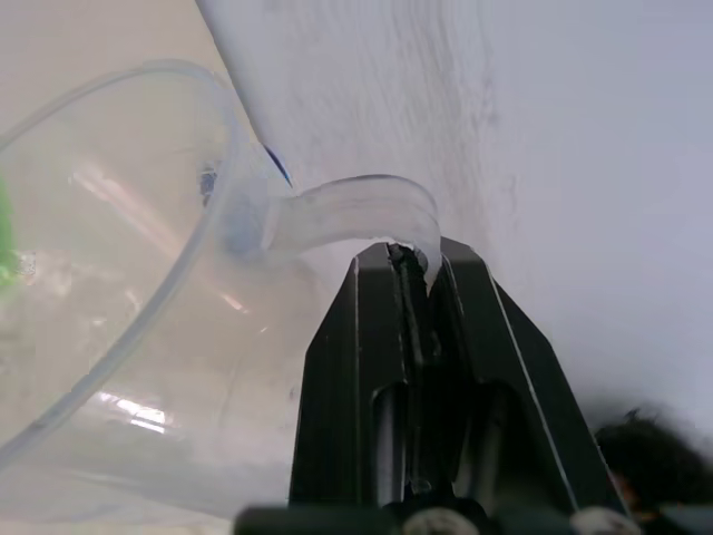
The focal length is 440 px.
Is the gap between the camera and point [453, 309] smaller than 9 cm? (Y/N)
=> Y
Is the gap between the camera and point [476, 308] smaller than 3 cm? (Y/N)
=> N
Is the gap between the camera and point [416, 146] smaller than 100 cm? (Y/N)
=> Y
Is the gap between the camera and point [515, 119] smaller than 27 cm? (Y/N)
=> N
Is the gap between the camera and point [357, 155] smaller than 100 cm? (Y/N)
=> Y
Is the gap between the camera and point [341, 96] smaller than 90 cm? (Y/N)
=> Y
